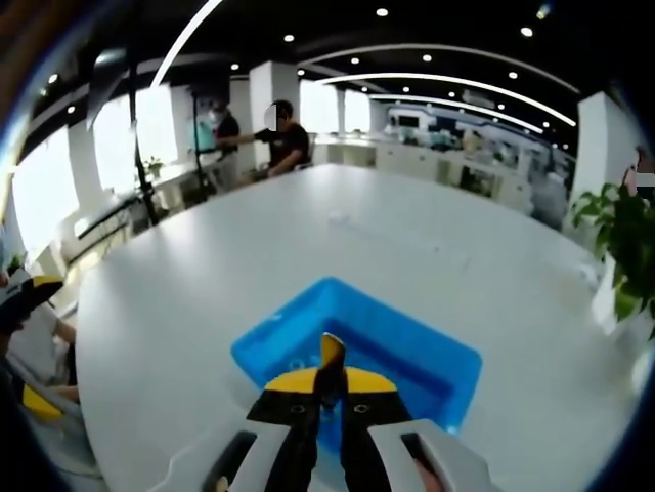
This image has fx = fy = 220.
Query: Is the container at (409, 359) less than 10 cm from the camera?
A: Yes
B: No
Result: B
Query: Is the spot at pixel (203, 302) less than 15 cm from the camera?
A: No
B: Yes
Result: A
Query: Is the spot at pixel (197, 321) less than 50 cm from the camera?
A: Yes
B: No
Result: A
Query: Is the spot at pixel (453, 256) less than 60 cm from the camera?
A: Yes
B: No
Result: A
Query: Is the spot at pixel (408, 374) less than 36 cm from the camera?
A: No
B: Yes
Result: B
